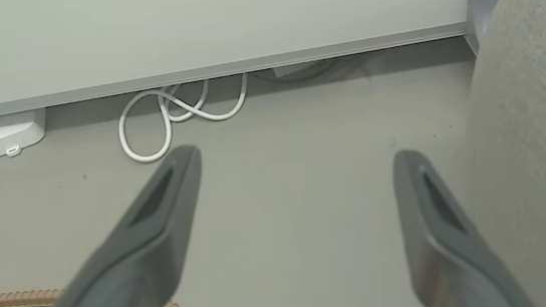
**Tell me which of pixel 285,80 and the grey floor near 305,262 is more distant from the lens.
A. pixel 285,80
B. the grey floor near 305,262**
A. pixel 285,80

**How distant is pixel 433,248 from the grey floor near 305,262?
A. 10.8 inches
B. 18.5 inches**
B. 18.5 inches

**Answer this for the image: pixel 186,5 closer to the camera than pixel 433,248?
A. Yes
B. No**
B. No

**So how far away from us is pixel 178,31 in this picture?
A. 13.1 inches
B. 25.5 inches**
B. 25.5 inches

